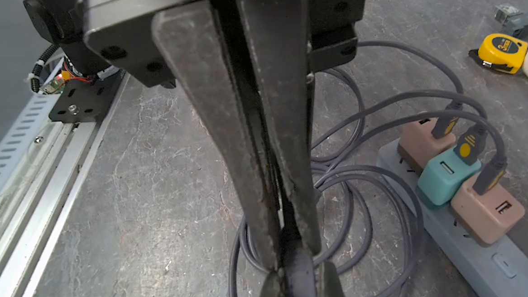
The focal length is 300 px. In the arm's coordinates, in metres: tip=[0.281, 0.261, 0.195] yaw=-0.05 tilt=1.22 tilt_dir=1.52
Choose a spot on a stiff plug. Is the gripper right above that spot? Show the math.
Stiff plug: at (299, 296)
Spot straight below the gripper: (295, 296)
Gap right in the image ≈ 0.001 m
Gap up in the image ≈ -0.002 m
Image right, in the arm's axes = (cos(yaw), sin(yaw)) = (cos(-0.05), sin(-0.05)) = (0.999, -0.050)
Image up, in the arm's axes = (-sin(yaw), cos(yaw)) = (0.050, 0.999)
Move = gap right × image right + gap up × image up = 0.001 × (0.999, -0.050) + (-0.002) × (0.050, 0.999) = (0.001, -0.002) m
Target = tip + move = (0.281, 0.261) + (0.001, -0.002) = (0.282, 0.259) m
Length of the move = √(0.001² + (-0.002)²) = 0.002 m
Lined up (within 0.02 m)? 0.002 < 0.02, so yes
